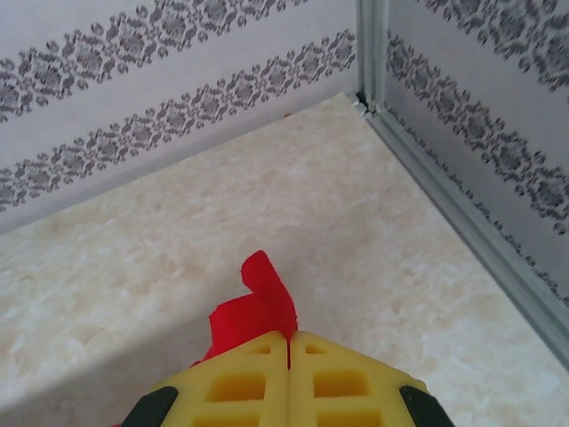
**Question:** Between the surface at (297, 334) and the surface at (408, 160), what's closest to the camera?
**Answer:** surface at (297, 334)

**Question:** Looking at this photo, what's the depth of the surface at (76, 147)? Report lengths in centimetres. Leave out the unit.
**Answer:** 54.1

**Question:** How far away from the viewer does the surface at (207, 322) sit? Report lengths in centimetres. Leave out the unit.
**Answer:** 43.9

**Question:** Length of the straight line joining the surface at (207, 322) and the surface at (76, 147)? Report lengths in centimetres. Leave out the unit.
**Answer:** 34.7

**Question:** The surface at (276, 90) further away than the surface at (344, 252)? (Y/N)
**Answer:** Y

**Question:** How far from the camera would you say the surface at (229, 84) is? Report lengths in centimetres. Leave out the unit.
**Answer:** 55.5

